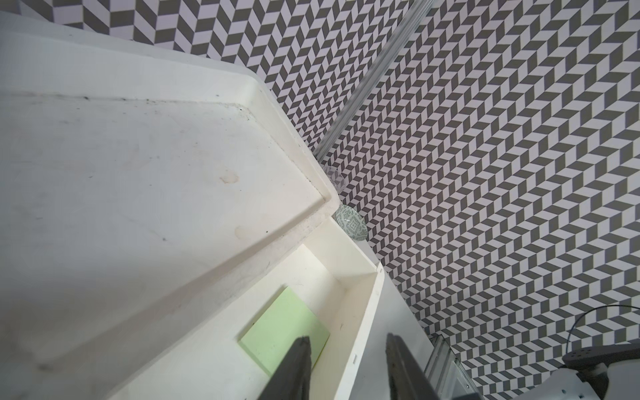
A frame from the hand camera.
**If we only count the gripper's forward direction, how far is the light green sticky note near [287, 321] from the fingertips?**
Roughly 10.6 cm

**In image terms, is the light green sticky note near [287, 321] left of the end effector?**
Yes

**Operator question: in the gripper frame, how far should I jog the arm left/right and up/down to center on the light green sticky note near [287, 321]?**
Left: 5.5 cm, down: 12.2 cm

